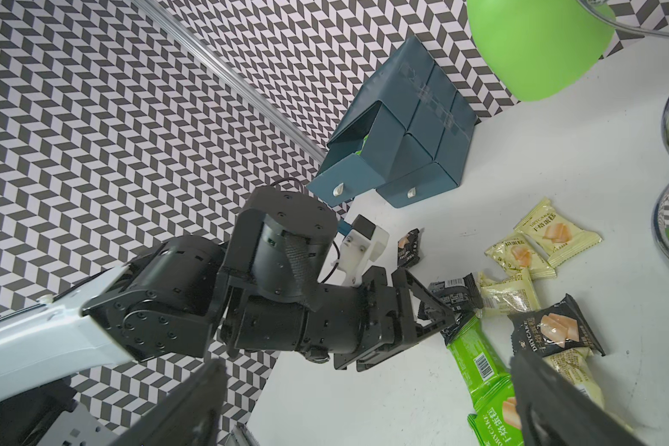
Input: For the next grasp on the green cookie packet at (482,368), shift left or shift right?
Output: right
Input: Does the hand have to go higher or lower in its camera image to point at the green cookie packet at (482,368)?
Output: down
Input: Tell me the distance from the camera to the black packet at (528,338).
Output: 285 millimeters
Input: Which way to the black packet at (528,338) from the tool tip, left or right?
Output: right
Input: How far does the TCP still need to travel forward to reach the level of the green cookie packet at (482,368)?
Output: 138 millimeters
